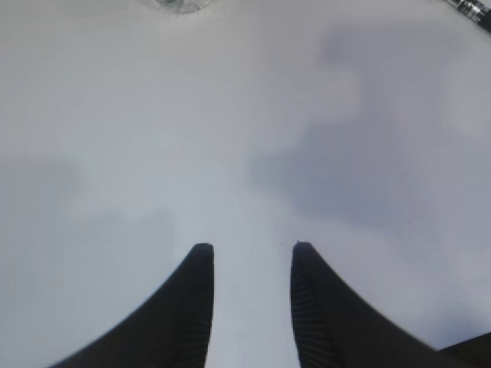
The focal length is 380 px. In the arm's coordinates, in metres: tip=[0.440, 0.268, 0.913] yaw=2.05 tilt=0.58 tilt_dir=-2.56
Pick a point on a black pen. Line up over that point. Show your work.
Black pen: pixel (481, 19)
Spot straight below the gripper: (262, 261)
Gap right in the picture ≈ 0.156 m
Gap up in the picture ≈ 0.170 m
Picture right, in the arm's axes = (cos(yaw), sin(yaw)) = (cos(2.05), sin(2.05)) = (-0.461, 0.887)
Picture up, in the arm's axes = (-sin(yaw), cos(yaw)) = (-0.887, -0.461)
Move = gap right * picture right + gap up * picture up = 0.156 * (-0.461, 0.887) + 0.170 * (-0.887, -0.461) = (-0.223, 0.060) m
Goal = tip + move = (0.440, 0.268) + (-0.223, 0.060) = (0.217, 0.328) m
Length of the move = sqrt((-0.223)^2 + 0.060^2) = 0.231 m
Lined up to begin with (within 0.02 m)? 0.231 >= 0.02, so no
